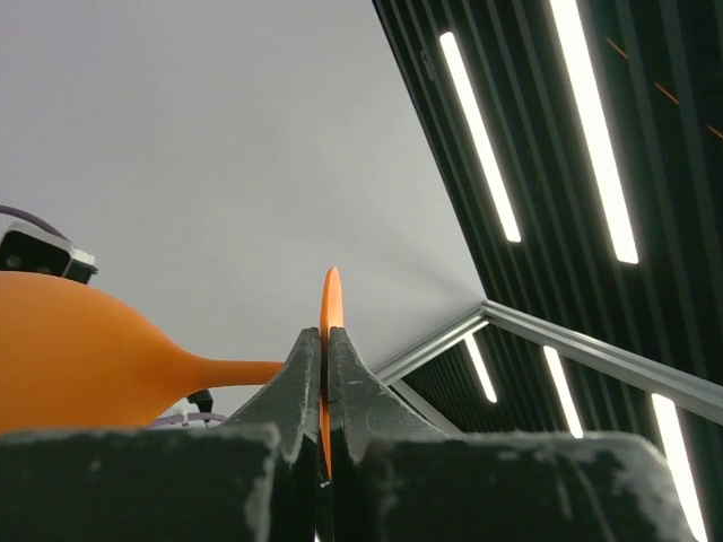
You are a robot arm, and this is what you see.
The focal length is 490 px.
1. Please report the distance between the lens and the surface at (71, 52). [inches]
26.2 in.
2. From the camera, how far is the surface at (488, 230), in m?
3.018 m.
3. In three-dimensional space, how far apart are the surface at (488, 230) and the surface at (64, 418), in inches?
118.5 in.
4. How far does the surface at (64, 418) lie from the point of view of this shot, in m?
0.150 m.
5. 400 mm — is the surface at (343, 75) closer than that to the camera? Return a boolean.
False
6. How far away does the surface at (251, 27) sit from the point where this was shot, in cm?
74.8 cm.
